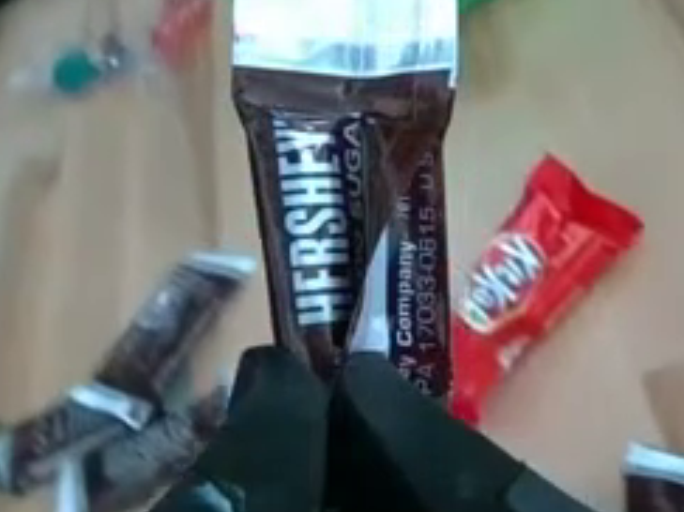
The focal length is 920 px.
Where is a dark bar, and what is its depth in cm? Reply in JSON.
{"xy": [347, 209], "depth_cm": 11.3}
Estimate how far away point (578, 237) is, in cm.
26.4
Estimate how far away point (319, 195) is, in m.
0.113
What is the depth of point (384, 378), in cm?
9.6
